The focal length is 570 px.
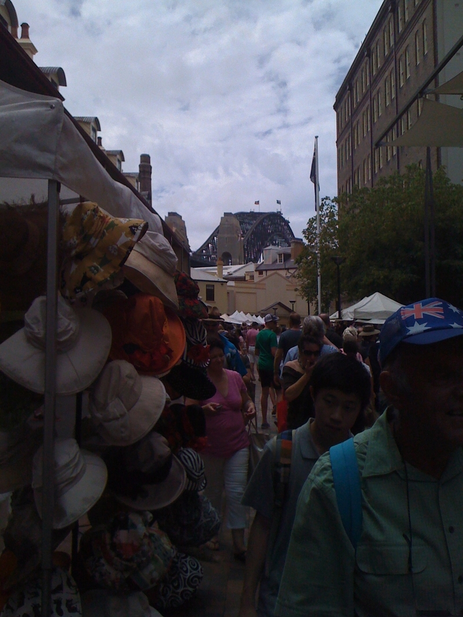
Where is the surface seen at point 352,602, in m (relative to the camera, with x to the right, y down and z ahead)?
(0.31, 0.75, 1.44)

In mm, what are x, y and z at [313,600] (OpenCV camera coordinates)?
(212, 756, 1465)

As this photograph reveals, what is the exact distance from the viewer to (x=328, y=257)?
29281 mm

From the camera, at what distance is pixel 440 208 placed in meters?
25.5

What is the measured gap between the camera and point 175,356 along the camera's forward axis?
3.38m

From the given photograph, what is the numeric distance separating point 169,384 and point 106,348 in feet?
4.17

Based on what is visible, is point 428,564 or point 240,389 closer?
point 428,564

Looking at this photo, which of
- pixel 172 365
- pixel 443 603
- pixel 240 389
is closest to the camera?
pixel 443 603

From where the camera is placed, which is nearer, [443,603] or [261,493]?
[443,603]

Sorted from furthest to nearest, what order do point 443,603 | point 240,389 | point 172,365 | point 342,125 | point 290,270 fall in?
point 290,270 → point 342,125 → point 240,389 → point 172,365 → point 443,603

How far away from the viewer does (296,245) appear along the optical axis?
245 feet

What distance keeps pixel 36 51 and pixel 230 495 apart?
18.0 meters

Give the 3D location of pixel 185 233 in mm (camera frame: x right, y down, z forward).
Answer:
(-4220, -6900, 51938)

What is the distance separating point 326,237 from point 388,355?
29319 mm

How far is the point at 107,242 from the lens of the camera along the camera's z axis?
265 centimetres

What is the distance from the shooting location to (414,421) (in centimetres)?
149

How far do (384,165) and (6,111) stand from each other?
43.1 m

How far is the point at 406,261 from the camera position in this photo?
1056 inches

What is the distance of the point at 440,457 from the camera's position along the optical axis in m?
1.48

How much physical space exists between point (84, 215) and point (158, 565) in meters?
1.80

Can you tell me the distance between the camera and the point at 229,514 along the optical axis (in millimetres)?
4637

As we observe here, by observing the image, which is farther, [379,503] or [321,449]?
[321,449]

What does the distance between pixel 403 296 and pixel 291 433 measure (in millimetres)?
27541
